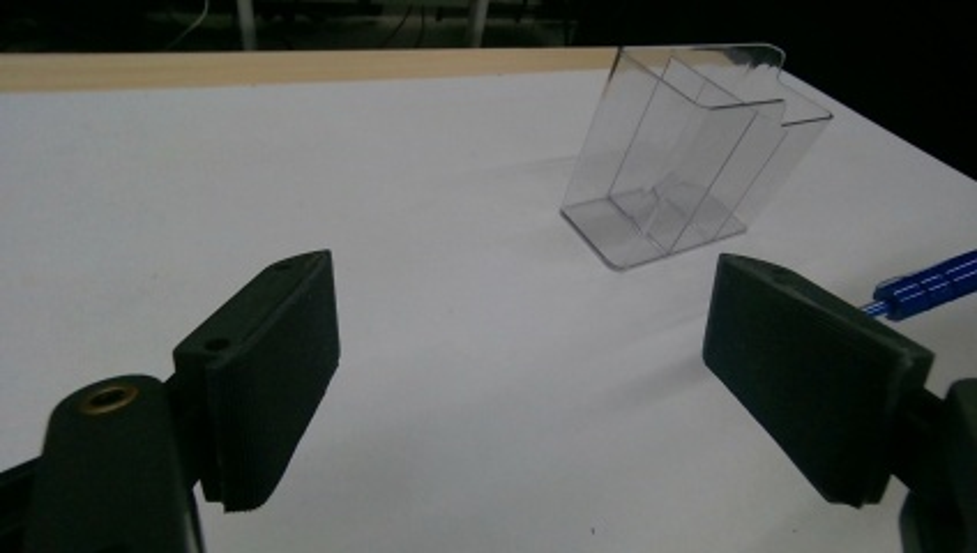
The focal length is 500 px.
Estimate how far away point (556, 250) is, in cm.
29.0
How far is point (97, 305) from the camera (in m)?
0.208
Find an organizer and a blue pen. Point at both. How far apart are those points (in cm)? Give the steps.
Organizer: pixel (703, 132), depth ≈ 22.3 cm
Blue pen: pixel (920, 291), depth ≈ 16.8 cm
Difference across the image ≈ 8.6 cm
Depth difference = 22.3 − 16.8 = 5.5 cm
Total distance = √(difference across the image² + depth difference²) = √(8.6² + 5.5²) = 10.2 cm
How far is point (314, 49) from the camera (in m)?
1.747
